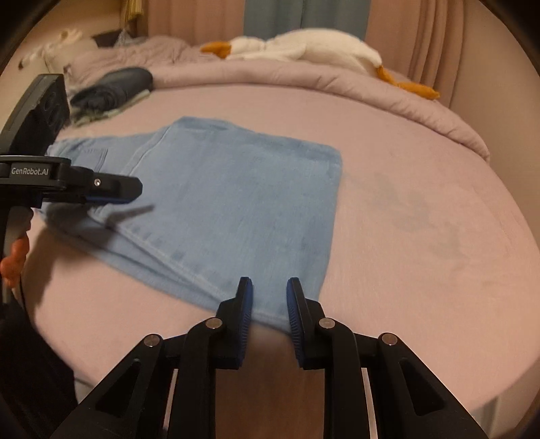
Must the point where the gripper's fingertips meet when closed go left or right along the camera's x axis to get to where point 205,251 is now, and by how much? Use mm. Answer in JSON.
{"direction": "left", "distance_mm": 43}

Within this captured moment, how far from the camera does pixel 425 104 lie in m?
0.399

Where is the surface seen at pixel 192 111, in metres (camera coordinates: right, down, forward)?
(-0.147, -0.229, 0.335)

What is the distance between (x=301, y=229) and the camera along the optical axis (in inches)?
5.78

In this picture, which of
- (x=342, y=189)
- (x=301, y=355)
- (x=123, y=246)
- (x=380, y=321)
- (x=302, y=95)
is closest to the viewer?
(x=301, y=355)

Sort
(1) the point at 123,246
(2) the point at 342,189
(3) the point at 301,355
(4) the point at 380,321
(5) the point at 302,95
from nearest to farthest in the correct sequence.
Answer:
1. (3) the point at 301,355
2. (4) the point at 380,321
3. (1) the point at 123,246
4. (2) the point at 342,189
5. (5) the point at 302,95

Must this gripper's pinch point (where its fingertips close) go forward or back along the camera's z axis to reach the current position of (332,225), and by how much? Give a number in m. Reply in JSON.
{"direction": "forward", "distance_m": 0.025}

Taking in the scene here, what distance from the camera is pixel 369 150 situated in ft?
0.822

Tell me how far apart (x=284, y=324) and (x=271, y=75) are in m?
0.571

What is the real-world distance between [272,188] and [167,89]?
61.3cm

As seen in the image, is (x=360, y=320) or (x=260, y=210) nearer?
(x=360, y=320)

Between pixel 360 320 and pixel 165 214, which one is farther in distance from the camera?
pixel 165 214

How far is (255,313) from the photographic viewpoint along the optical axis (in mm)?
110

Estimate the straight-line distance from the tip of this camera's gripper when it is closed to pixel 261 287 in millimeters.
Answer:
12

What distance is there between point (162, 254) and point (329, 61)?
2.434 feet

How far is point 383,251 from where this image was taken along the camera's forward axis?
0.145 meters

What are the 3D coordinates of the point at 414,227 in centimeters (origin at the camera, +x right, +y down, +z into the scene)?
(13.8, -0.3, 16.3)

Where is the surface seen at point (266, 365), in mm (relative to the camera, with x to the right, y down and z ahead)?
(-2, 74, 98)

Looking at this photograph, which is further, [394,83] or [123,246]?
[394,83]

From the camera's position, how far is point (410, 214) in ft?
0.566

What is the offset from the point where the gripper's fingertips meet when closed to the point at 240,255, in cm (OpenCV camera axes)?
(-1.9, -2.0, 0.3)

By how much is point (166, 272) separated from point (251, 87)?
1.663ft

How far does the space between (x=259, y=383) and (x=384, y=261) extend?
120mm

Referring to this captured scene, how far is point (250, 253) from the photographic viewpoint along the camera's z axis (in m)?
0.133

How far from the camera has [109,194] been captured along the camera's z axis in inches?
4.46

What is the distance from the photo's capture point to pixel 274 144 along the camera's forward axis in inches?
8.12

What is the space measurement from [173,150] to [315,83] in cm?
43.5
